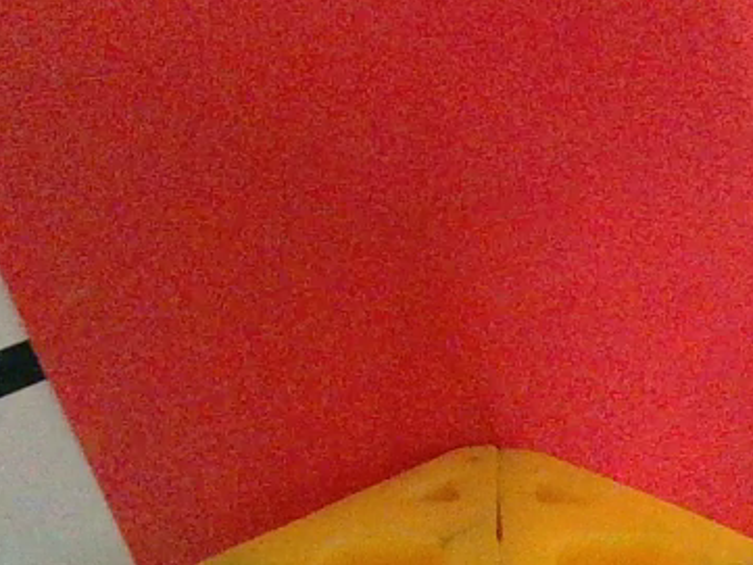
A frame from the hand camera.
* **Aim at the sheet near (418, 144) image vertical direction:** Up.
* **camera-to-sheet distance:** 7.9 centimetres.
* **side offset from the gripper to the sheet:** 0.7 centimetres left.
